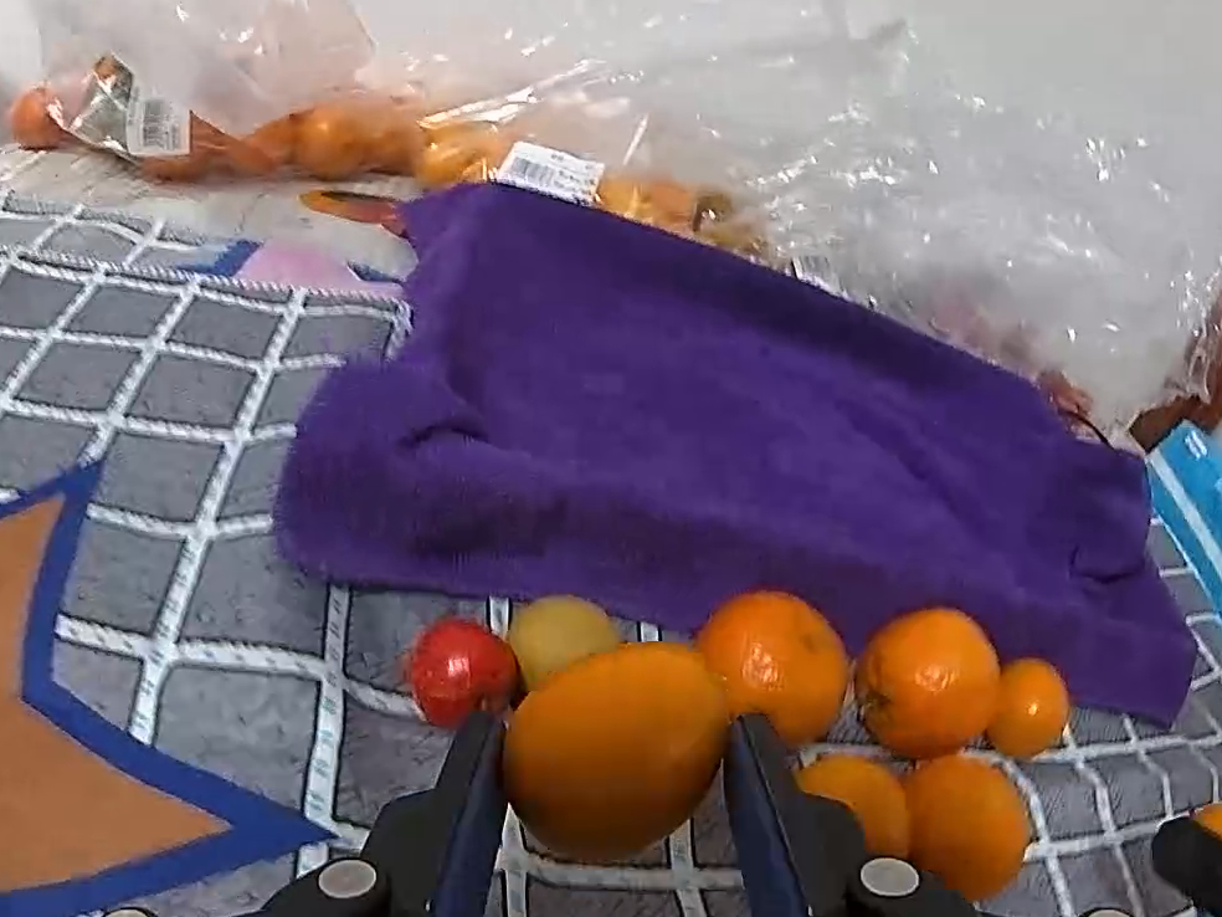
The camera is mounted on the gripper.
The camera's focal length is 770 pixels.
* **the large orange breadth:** 3.7 centimetres
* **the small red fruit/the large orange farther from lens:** The small red fruit
